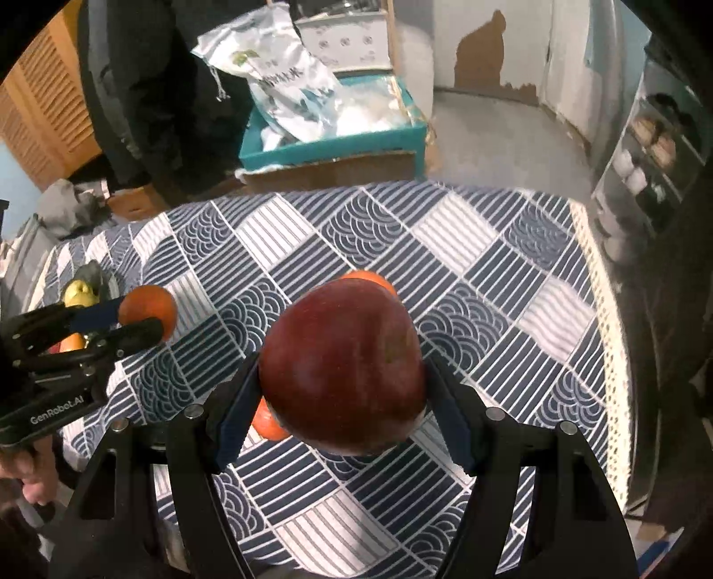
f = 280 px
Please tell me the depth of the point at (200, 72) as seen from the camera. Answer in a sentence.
Seen from the camera, the point at (200, 72) lies at a depth of 40.3 centimetres.
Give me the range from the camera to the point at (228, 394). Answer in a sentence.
The distance from the camera to the point at (228, 394) is 8.4 centimetres.
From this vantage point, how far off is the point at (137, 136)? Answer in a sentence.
The point at (137, 136) lies at roughly 42.9 centimetres from the camera.
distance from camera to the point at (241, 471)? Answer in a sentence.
The camera sees the point at (241, 471) at a depth of 19.4 centimetres.
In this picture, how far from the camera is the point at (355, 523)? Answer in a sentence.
The depth of the point at (355, 523) is 16.0 centimetres.
